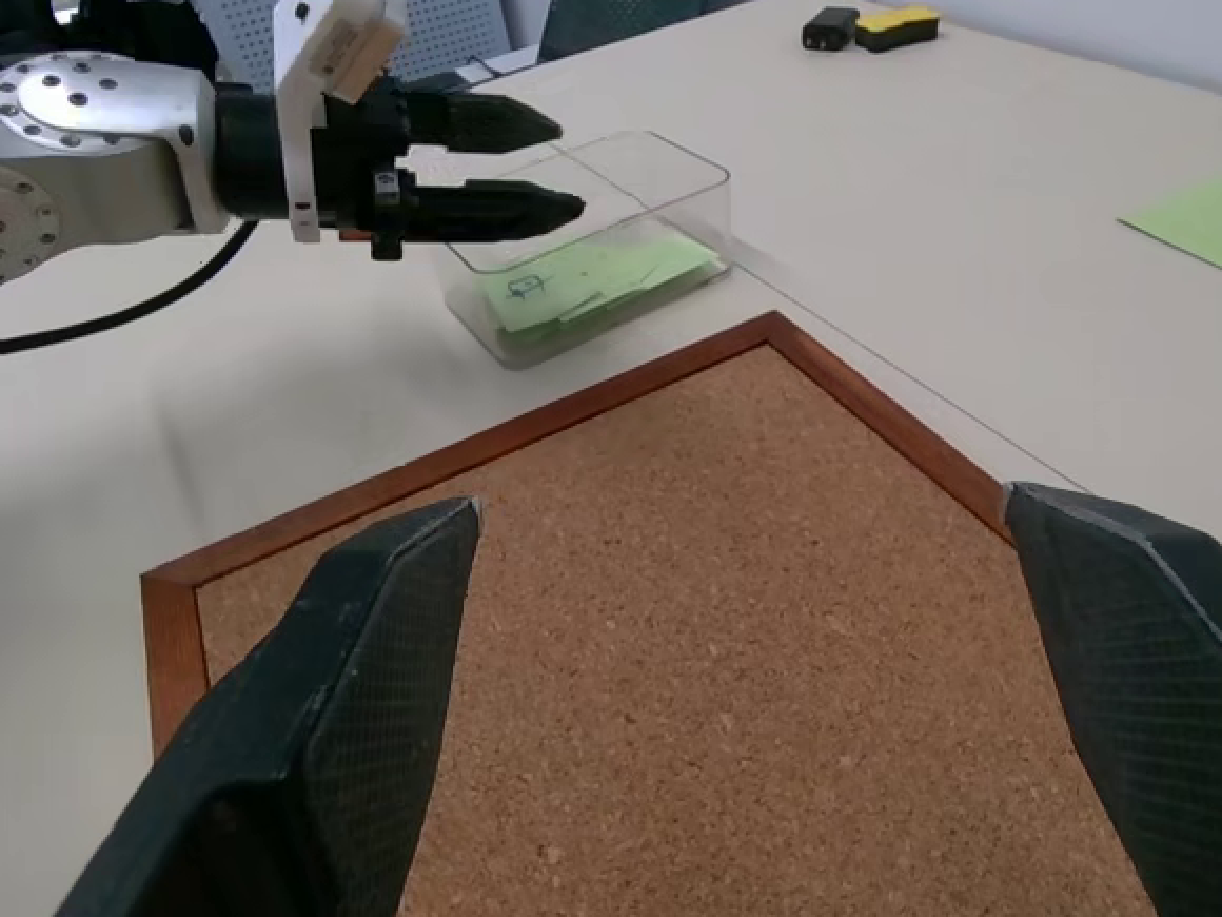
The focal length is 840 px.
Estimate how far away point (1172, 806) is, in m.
0.07
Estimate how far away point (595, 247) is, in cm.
40.6
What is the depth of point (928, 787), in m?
0.23
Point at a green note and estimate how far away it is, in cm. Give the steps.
Pixel: (601, 272)
Endpoints: (494, 312), (689, 239)
Span in pixels = √((689 - 494)² + (312 - 239)²) = 208 px
Real span ≈ 10.7 cm
Depth = focal length × real span / span in pixels = 840 × 10.7 / 208 = 43.2 cm
